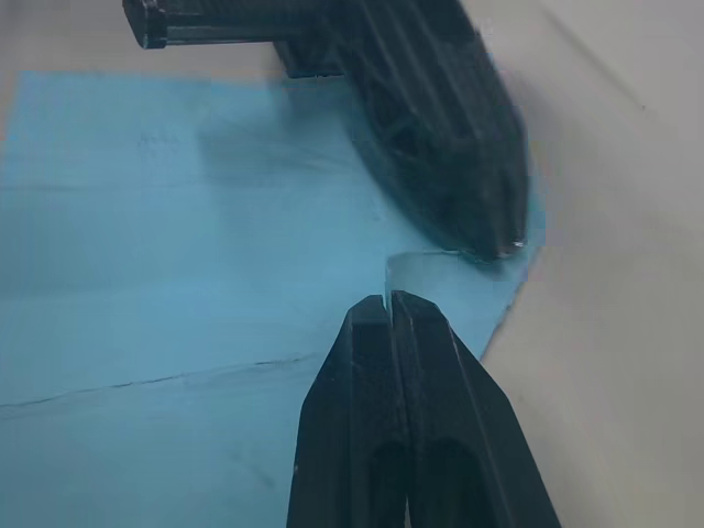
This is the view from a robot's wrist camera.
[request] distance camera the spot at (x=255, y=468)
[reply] Roughly 8.4 centimetres from the viewpoint.
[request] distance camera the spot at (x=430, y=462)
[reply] Roughly 6.0 centimetres from the viewpoint.
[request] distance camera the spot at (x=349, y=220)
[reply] Roughly 12.1 centimetres from the viewpoint.
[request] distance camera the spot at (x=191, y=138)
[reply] Roughly 13.3 centimetres from the viewpoint.
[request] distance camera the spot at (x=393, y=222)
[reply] Roughly 12.0 centimetres from the viewpoint.
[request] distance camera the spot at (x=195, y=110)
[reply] Roughly 13.8 centimetres from the viewpoint.
